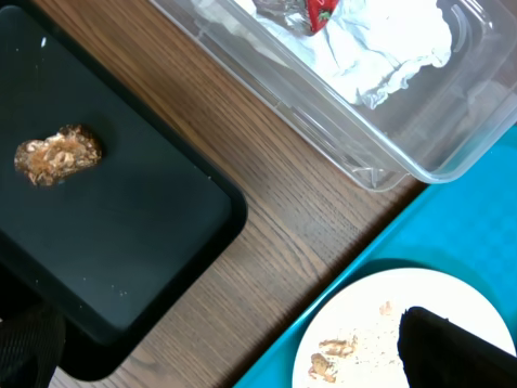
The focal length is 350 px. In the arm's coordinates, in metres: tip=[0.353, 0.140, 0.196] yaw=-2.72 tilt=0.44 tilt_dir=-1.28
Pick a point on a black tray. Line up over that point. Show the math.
Black tray: at (98, 244)
Going straight down, the gripper lands at: (217, 231)
Error right in the picture ≈ -0.101 m
Error up in the picture ≈ -0.012 m
Picture right, in the arm's axes = (cos(yaw), sin(yaw)) = (cos(-2.72), sin(-2.72)) = (-0.912, -0.409)
Picture up, in the arm's axes = (-sin(yaw), cos(yaw)) = (0.409, -0.912)
Move = error right * picture right + error up * picture up = -0.101 * (-0.912, -0.409) + (-0.012) * (0.409, -0.912) = (0.087, 0.052) m
Target = tip + move = (0.353, 0.140) + (0.087, 0.052) = (0.440, 0.192) m
Distance to move = sqrt(0.087^2 + 0.052^2) = 0.101 m
Lined up before moving (within 0.02 m)? 0.101 >= 0.02, so no
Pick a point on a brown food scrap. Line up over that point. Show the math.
Brown food scrap: at (50, 158)
Going straight down, the gripper lands at: (217, 231)
Error right in the picture ≈ -0.131 m
Error up in the picture ≈ 0.058 m
Picture right, in the arm's axes = (cos(yaw), sin(yaw)) = (cos(-2.72), sin(-2.72)) = (-0.912, -0.409)
Picture up, in the arm's axes = (-sin(yaw), cos(yaw)) = (0.409, -0.912)
Move = error right * picture right + error up * picture up = -0.131 * (-0.912, -0.409) + 0.058 * (0.409, -0.912) = (0.143, 0.001) m
Target = tip + move = (0.353, 0.140) + (0.143, 0.001) = (0.496, 0.141) m
Distance to move = sqrt(0.143^2 + 0.001^2) = 0.143 m
Lined up before moving (within 0.02 m)? 0.143 >= 0.02, so no
